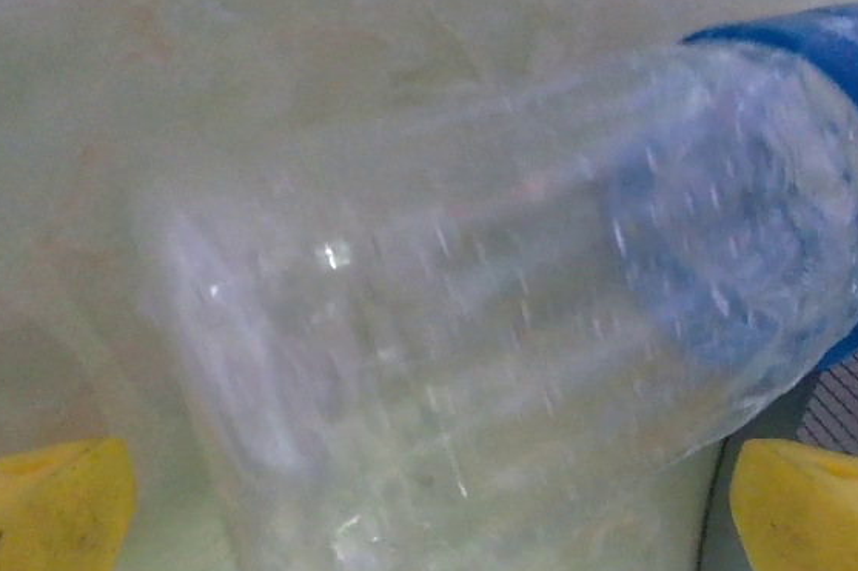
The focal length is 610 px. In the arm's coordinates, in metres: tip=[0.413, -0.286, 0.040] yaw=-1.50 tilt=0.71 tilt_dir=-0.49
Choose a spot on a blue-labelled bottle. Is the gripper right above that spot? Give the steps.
Blue-labelled bottle: at (456, 319)
Where the gripper would land: (392, 409)
Error right in the picture ≈ 0.012 m
Error up in the picture ≈ 0.016 m
Picture right, in the arm's axes = (cos(yaw), sin(yaw)) = (cos(-1.50), sin(-1.50)) = (0.071, -0.997)
Picture up, in the arm's axes = (-sin(yaw), cos(yaw)) = (0.997, 0.071)
Move = error right * picture right + error up * picture up = 0.012 * (0.071, -0.997) + 0.016 * (0.997, 0.071) = (0.017, -0.011) m
Goal = tip + move = (0.413, -0.286) + (0.017, -0.011) = (0.430, -0.297) m
Length of the move = sqrt(0.017^2 + (-0.011)^2) = 0.02025 m
Lined up (within 0.02 m)? 0.02025 >= 0.02, so no
